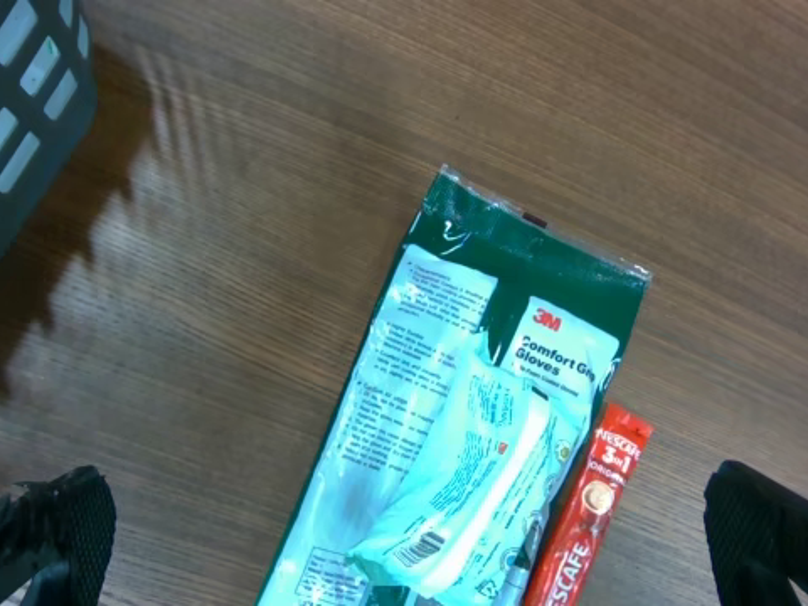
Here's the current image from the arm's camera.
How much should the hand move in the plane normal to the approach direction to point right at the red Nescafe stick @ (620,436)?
right by 4.3 inches, then down by 5.0 inches
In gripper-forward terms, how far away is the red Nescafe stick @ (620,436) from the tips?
6.6 inches
